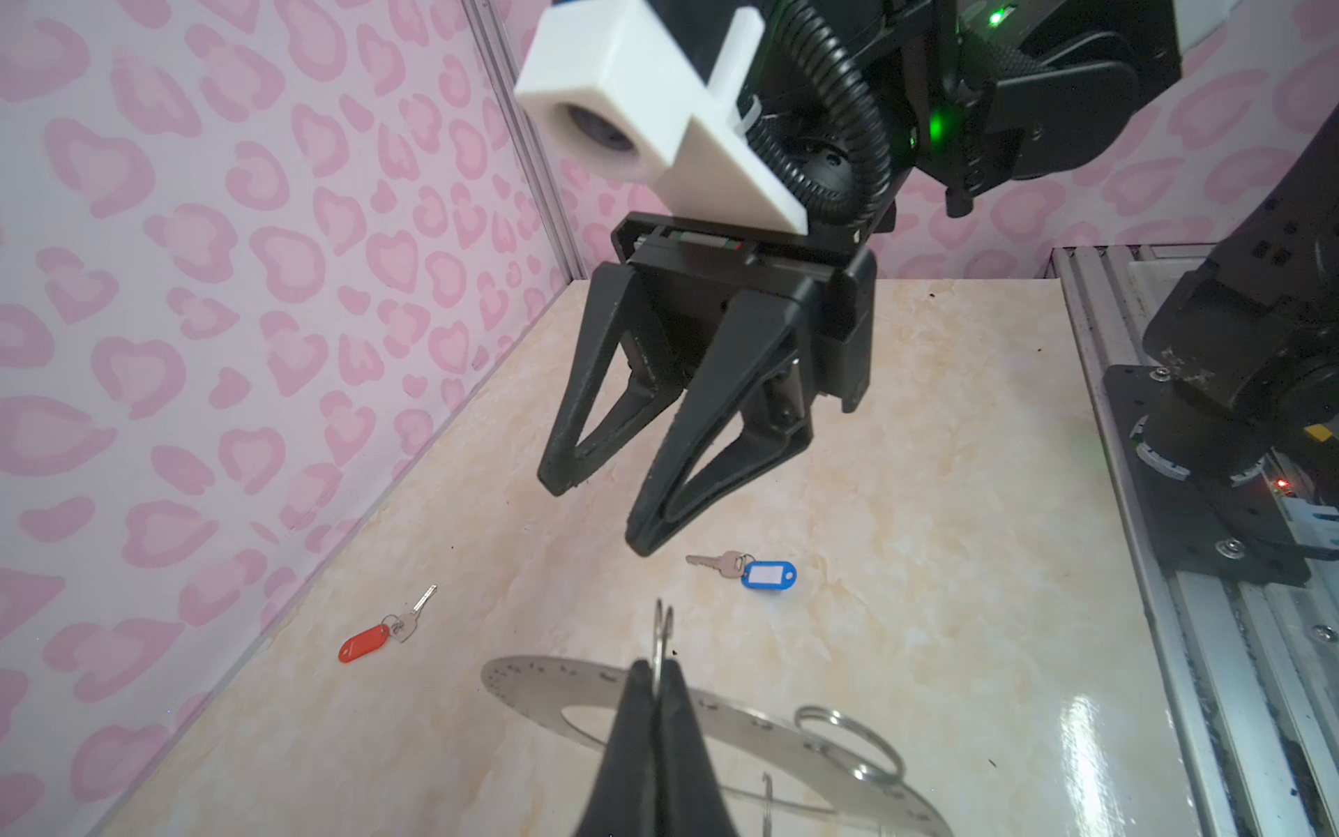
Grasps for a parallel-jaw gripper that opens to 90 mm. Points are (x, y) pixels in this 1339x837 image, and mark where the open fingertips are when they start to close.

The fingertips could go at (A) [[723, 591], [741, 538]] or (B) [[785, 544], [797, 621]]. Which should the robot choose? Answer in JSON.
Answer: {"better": "B", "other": "misses"}

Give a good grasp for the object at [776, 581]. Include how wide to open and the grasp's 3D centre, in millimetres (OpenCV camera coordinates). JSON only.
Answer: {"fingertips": [[762, 606], [776, 555]], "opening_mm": 44, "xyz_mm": [98, 125, 386]}

